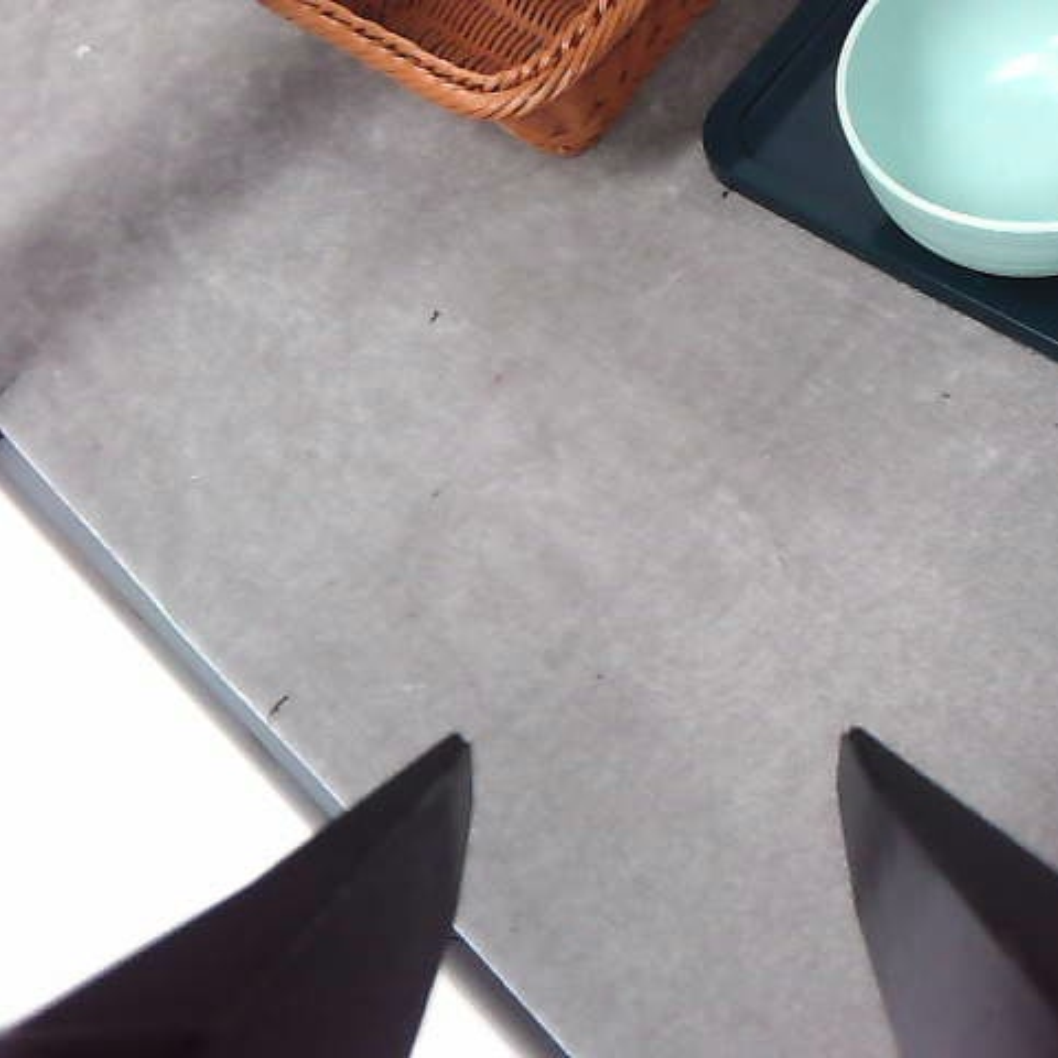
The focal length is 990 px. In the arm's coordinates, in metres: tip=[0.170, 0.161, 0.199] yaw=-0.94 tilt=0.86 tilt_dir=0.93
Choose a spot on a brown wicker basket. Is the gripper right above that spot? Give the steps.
Brown wicker basket: at (547, 67)
Going straight down, the gripper lands at: (850, 896)
Error right in the image ≈ -0.071 m
Error up in the image ≈ 0.257 m
Image right, in the arm's axes = (cos(yaw), sin(yaw)) = (cos(-0.94), sin(-0.94)) = (0.590, -0.808)
Image up, in the arm's axes = (-sin(yaw), cos(yaw)) = (0.808, 0.590)
Move = error right × image right + error up × image up = -0.071 × (0.590, -0.808) + 0.257 × (0.808, 0.590) = (0.166, 0.209) m
Target = tip + move = (0.170, 0.161) + (0.166, 0.209) = (0.336, 0.370) m
Length of the move = √(0.166² + 0.209²) = 0.267 m
Lined up (within 0.02 m)? 0.267 ≥ 0.02, so no
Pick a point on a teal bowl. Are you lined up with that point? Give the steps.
Teal bowl: at (1032, 137)
Going straight down, the gripper lands at: (850, 896)
Error right in the image ≈ 0.082 m
Error up in the image ≈ 0.242 m
Image right, in the arm's axes = (cos(yaw), sin(yaw)) = (cos(-0.94), sin(-0.94)) = (0.590, -0.808)
Image up, in the arm's axes = (-sin(yaw), cos(yaw)) = (0.808, 0.590)
Move = error right × image right + error up × image up = 0.082 × (0.590, -0.808) + 0.242 × (0.808, 0.590) = (0.244, 0.077) m
Target = tip + move = (0.170, 0.161) + (0.244, 0.077) = (0.414, 0.238) m
Length of the move = √(0.244² + 0.077²) = 0.256 m
Lined up (within 0.02 m)? 0.256 ≥ 0.02, so no
